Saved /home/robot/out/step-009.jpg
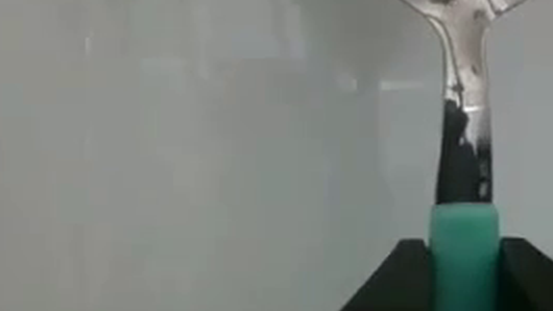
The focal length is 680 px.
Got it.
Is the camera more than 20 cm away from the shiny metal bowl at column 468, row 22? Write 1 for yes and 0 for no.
0
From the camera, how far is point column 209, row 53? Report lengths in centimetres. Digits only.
15
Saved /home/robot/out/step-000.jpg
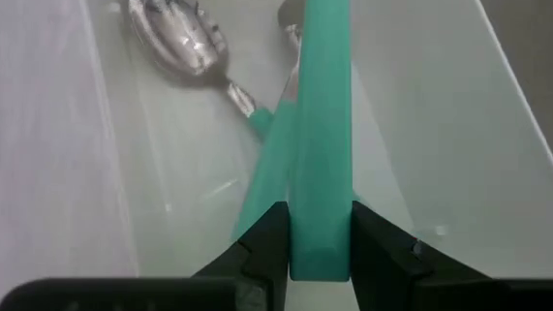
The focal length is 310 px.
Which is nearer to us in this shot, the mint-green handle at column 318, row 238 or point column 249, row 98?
mint-green handle at column 318, row 238
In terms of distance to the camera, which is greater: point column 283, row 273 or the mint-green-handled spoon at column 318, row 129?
mint-green-handled spoon at column 318, row 129
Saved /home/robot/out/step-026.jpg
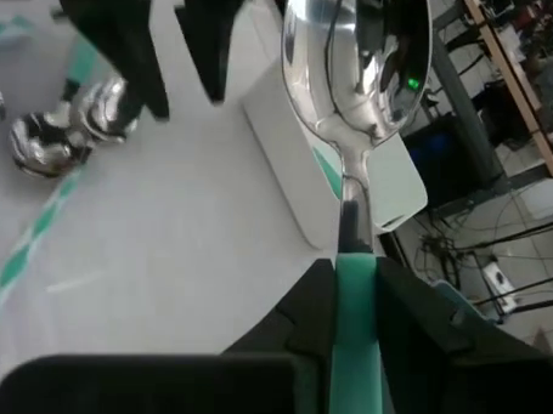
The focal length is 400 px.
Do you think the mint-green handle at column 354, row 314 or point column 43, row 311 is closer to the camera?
mint-green handle at column 354, row 314
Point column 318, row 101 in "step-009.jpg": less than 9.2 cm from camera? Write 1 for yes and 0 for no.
0
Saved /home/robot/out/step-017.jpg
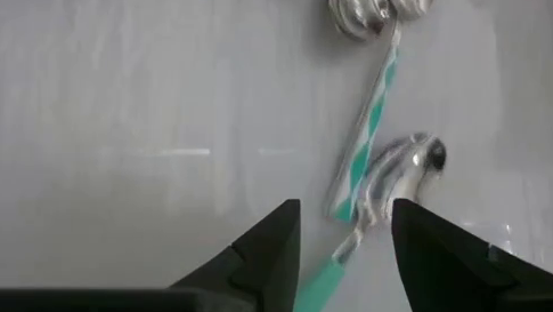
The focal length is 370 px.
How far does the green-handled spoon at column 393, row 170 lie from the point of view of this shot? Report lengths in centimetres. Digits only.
18
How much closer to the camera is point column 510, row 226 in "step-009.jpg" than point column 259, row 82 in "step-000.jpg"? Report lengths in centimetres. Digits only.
3
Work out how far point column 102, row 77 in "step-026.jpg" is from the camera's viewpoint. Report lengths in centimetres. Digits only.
30
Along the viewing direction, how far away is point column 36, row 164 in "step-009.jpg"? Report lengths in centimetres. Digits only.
15
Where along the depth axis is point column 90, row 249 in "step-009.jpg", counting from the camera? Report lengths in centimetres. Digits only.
15
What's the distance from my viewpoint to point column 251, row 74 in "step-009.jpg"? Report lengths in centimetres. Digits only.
15
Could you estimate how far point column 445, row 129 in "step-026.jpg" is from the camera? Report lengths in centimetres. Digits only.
227
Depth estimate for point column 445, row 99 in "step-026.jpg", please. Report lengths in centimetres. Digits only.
253
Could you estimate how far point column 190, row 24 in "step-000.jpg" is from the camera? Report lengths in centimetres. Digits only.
18
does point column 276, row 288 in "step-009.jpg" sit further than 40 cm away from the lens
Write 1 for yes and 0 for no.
0
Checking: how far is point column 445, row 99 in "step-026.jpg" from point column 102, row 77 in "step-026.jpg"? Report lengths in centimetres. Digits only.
263
